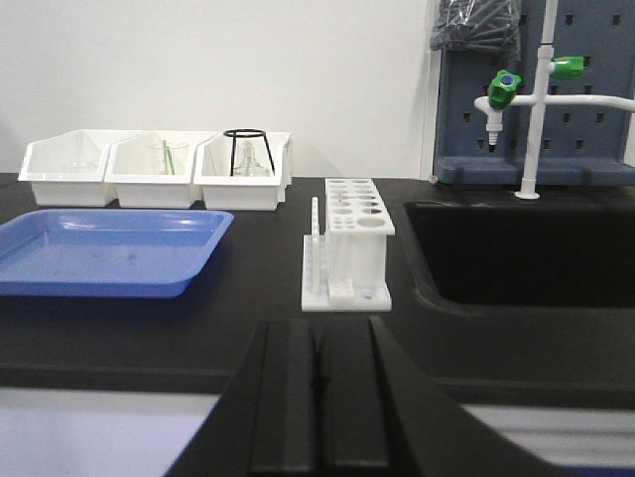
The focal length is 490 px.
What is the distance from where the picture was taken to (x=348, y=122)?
1.11 metres

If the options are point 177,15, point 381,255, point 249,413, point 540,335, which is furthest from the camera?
point 177,15

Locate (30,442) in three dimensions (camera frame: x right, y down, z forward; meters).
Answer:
(-0.274, 0.207, 0.466)

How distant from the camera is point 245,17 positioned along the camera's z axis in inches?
41.45

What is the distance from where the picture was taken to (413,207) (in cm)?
93.4

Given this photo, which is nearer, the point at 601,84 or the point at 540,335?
the point at 540,335

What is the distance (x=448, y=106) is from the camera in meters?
1.05

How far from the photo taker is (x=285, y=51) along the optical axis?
1069 millimetres

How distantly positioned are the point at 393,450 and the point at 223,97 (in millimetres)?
1101

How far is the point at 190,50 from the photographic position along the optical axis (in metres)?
1.08

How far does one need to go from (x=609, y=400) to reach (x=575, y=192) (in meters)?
0.67

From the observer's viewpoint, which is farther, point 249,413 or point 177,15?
point 177,15

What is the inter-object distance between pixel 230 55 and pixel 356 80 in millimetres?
282

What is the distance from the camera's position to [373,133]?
111.2 centimetres

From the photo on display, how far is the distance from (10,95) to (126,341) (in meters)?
0.93

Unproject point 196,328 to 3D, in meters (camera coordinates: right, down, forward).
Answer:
(-0.128, 0.109, 0.513)

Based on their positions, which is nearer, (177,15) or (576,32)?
(576,32)

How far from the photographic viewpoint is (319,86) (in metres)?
1.09

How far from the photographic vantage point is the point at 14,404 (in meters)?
0.47

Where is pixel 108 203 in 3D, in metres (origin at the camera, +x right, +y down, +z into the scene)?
(-0.398, -0.039, 0.929)

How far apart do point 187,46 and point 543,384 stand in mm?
967

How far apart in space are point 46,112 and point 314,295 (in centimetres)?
92.0

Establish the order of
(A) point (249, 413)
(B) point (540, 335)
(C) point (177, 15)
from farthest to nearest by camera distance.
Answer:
(C) point (177, 15) → (B) point (540, 335) → (A) point (249, 413)
